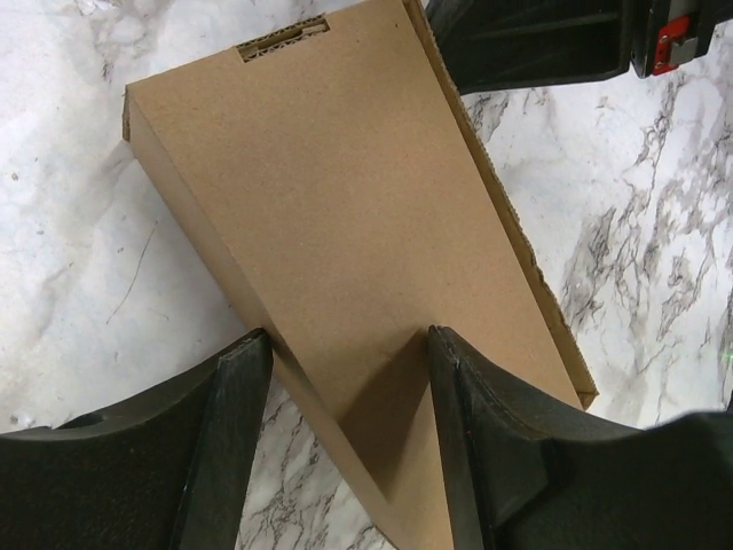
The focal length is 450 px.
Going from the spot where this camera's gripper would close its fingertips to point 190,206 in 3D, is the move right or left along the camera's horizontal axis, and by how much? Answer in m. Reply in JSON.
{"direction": "left", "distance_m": 0.044}

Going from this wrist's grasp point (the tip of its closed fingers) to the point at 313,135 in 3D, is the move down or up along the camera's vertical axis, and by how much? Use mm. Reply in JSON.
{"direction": "up", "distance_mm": 61}

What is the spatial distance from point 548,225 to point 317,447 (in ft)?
0.57

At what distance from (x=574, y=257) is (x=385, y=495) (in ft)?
0.62

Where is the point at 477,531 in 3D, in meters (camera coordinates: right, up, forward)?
(0.021, -0.048, 0.086)

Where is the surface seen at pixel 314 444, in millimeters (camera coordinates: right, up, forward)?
(-23, -67, 184)

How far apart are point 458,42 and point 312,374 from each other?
122 mm

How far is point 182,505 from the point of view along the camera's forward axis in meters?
0.08

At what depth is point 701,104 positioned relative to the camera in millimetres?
347

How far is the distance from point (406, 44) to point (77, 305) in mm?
137

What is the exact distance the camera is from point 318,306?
0.431ft

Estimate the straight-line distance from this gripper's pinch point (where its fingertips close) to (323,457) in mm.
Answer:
67

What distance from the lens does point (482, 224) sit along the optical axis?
161 millimetres

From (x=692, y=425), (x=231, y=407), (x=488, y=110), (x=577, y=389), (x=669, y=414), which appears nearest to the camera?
(x=692, y=425)

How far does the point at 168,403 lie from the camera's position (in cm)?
8.3

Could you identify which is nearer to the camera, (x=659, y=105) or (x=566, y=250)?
(x=566, y=250)

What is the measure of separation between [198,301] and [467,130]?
4.50 inches

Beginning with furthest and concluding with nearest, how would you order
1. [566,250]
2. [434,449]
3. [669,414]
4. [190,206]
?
[669,414] > [566,250] > [434,449] > [190,206]

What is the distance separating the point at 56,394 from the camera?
141 millimetres

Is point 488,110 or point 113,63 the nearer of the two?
point 113,63

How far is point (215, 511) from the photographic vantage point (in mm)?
94

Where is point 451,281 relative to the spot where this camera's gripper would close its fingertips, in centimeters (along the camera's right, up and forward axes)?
(3.5, 1.8, 0.5)

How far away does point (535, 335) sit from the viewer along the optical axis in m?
0.17

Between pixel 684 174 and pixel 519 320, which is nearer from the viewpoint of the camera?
pixel 519 320

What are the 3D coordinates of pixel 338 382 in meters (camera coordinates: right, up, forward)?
(-0.010, -0.030, 0.134)

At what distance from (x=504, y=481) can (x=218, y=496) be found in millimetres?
62

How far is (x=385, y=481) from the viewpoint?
14.1 centimetres
